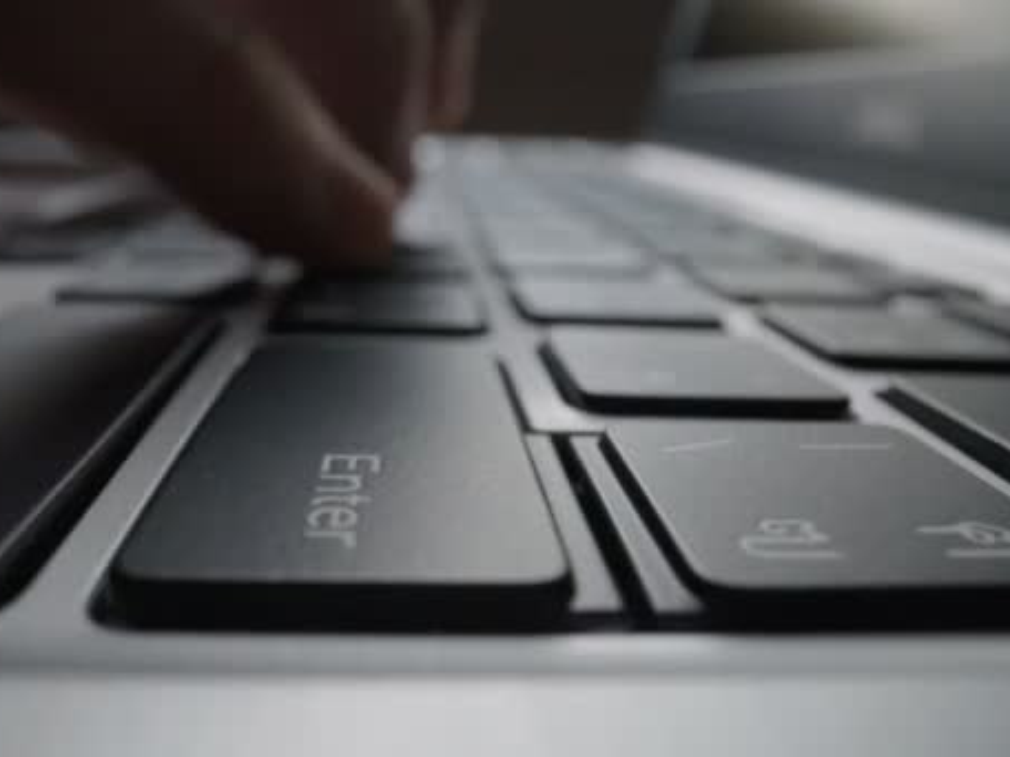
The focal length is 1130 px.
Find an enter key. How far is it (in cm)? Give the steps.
Position in the image: (351, 499)
Opposite edges: (138, 525), (537, 481)
Apparent span = sqrt((537 - 138)^2 + (525 - 481)^2) = 401 px
Actual span ≈ 1.6 cm
Depth = focal length * actual span / apparent span = 1130 * 1.6 / 401 = 4.5 cm
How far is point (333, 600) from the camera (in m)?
0.040
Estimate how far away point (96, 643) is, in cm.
3.9
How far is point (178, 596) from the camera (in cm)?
4.0
